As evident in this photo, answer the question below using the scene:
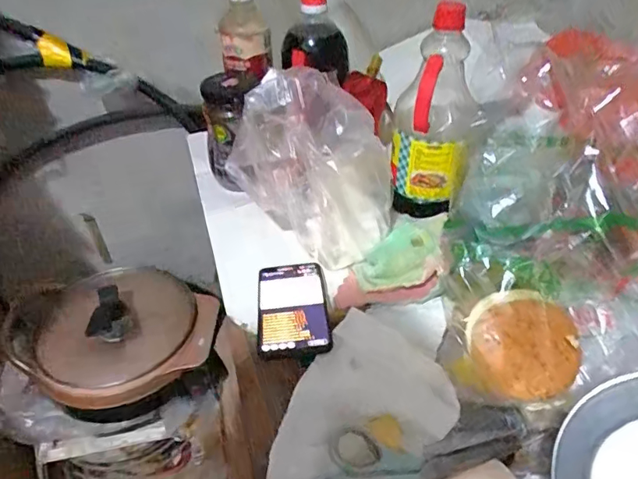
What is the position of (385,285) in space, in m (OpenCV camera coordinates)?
(0.070, 0.048, 0.536)

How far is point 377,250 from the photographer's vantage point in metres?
0.581

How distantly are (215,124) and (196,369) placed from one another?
476 millimetres

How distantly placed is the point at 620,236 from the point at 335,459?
0.984ft

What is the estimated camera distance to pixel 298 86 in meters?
0.489

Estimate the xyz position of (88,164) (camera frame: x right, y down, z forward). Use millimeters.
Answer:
(-475, -155, 1057)

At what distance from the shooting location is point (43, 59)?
880 mm

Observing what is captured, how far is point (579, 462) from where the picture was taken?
1.452 feet

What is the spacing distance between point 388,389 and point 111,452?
32.77 inches

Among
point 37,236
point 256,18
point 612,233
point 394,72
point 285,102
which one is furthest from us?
point 37,236

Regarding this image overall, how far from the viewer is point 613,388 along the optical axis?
1.357 feet

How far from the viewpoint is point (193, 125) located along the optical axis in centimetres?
104.5

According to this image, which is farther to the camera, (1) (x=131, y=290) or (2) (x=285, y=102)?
(1) (x=131, y=290)

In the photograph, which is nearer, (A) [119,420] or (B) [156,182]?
(A) [119,420]

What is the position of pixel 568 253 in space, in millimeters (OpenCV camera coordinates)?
(204, 12, 420)

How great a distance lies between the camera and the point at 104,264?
1.197m

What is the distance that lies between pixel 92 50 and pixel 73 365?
21.82 inches

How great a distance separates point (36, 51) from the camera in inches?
34.41

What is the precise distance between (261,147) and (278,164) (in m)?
0.029

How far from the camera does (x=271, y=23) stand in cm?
74.0

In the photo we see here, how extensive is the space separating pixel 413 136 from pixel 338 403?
324 millimetres

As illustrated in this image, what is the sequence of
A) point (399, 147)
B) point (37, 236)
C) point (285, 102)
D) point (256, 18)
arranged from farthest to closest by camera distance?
point (37, 236)
point (256, 18)
point (399, 147)
point (285, 102)
